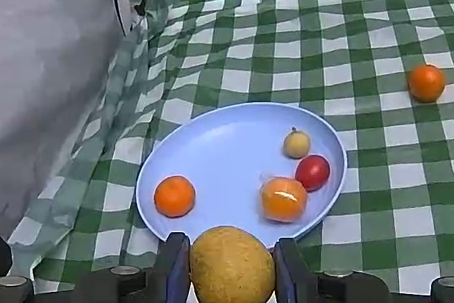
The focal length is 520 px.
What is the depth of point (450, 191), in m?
0.419
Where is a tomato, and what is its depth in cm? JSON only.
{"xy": [312, 174], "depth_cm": 45.1}
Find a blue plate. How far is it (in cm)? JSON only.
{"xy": [231, 148], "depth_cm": 52.4}
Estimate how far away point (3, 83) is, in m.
0.504
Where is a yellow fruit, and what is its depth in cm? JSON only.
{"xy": [231, 264], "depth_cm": 12.4}
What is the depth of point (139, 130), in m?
0.558
